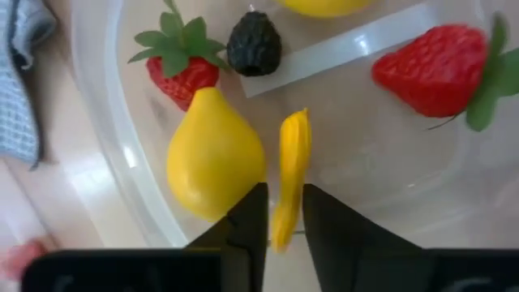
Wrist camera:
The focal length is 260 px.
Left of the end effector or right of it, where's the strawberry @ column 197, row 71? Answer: left
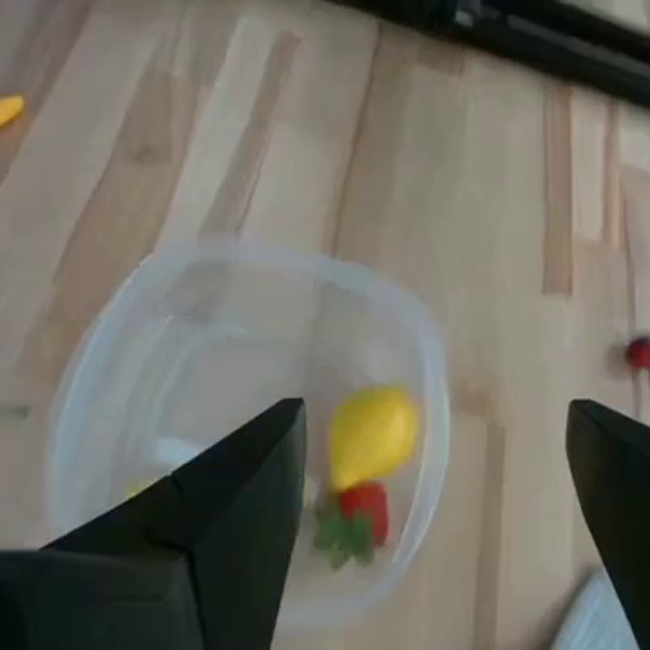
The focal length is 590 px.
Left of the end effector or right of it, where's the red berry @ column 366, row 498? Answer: left
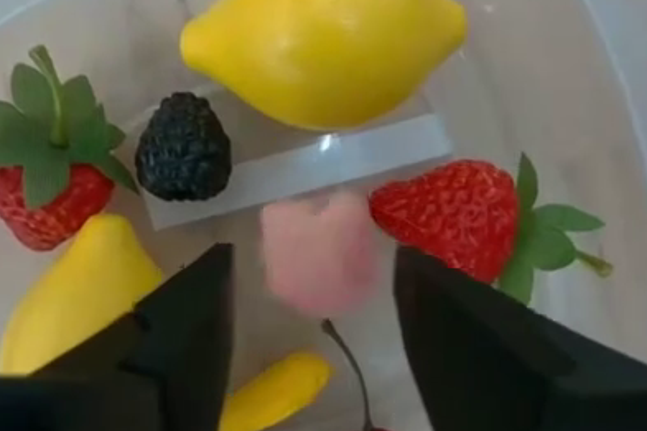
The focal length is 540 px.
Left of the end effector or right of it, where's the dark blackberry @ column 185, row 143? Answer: left
